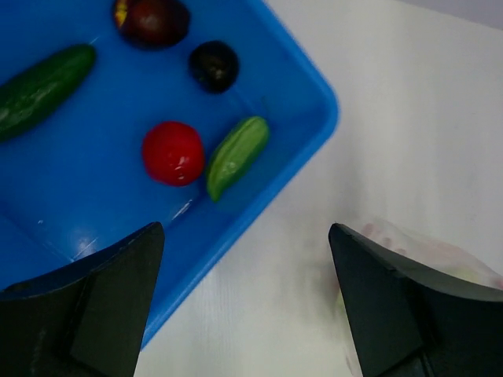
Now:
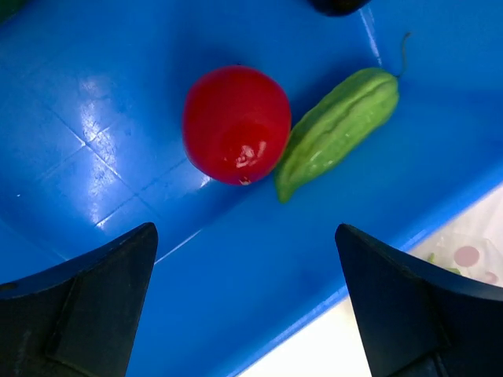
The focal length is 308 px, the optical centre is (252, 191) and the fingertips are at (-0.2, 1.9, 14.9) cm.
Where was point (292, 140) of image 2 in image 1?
[211, 160]
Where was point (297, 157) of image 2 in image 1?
[215, 168]
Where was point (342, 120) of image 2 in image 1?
[236, 142]
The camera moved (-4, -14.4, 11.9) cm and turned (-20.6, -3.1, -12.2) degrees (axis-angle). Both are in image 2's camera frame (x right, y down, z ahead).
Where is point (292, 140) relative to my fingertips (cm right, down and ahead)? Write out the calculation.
Match in image 1: (211, 160)
Lens distortion: small
Without the rotation = (211, 160) rotated by (20.6, 3.1, 12.2) degrees = (245, 32)
Shift in y = 32 − 140 = -108 px
Pixels from centre = 32 − 191 = -159 px
Depth = (focal length × move down − pixels from centre × move ahead) / shift = (308 × (-14.4) − (-159) × 11.9) / (-108) = (-4435.2 − (-1892.1)) / (-108) = -2543.1 / (-108) = 23.5 cm
Right of the camera = (x − centre x) × depth / focal length = (292 − 252) × 23.5 / 308 = 3.1 cm
Down from the camera = (y − centre y) × depth / focal length = (140 − 191) × 23.5 / 308 = -3.9 cm
Offset = (right, down, depth) − fingertips = (3.1, -3.9, 23.5) − (-0.2, 1.9, 14.9) = (3.3, -5.8, 8.6) cm
Between the fingers? no
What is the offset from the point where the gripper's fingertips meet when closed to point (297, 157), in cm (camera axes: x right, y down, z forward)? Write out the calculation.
Match in image 1: (215, 168)
Lens distortion: small
Without the rotation = (215, 168) rotated by (20.6, 3.1, 12.2) degrees = (248, 43)
Shift in y = 43 − 157 = -114 px
Pixels from centre = 43 − 191 = -148 px
Depth = (focal length × move down − pixels from centre × move ahead) / shift = (308 × (-14.4) − (-148) × 11.9) / (-114) = (-4435.2 − (-1761.2)) / (-114) = -2674 / (-114) = 23.5 cm
Right of the camera = (x − centre x) × depth / focal length = (297 − 252) × 23.5 / 308 = 3.4 cm
Down from the camera = (y − centre y) × depth / focal length = (157 − 191) × 23.5 / 308 = -2.6 cm
Offset = (right, down, depth) − fingertips = (3.4, -2.6, 23.5) − (-0.2, 1.9, 14.9) = (3.6, -4.5, 8.6) cm
Between the fingers? no
